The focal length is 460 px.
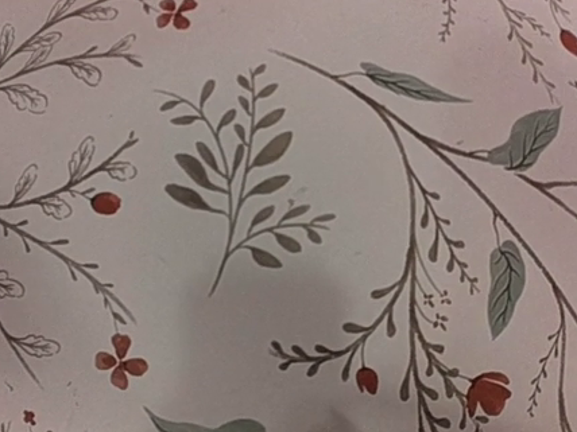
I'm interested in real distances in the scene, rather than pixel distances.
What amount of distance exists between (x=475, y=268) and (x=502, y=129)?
3.7 centimetres

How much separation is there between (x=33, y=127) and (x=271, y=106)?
0.066 m

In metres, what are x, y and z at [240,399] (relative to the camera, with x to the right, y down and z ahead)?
(-0.011, 0.041, 0.098)

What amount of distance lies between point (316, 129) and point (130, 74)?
5.2cm

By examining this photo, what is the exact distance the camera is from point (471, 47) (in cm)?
11.4

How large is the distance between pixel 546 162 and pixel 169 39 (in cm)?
10.5

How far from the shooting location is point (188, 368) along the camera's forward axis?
3.92 inches

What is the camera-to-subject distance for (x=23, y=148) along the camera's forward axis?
4.34 inches

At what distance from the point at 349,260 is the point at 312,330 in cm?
1.8

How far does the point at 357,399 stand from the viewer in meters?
0.098

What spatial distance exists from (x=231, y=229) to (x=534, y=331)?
78mm

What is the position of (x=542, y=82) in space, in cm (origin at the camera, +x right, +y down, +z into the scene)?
(7.1, -3.8, 11.2)

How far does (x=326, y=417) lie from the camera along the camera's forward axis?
3.82 inches

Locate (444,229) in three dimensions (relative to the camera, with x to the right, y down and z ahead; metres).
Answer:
(0.037, 0.003, 0.105)

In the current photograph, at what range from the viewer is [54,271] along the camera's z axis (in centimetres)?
10.4

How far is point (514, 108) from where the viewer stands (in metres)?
0.110

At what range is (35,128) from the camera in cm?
11.1

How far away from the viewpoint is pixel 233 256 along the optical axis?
0.104m
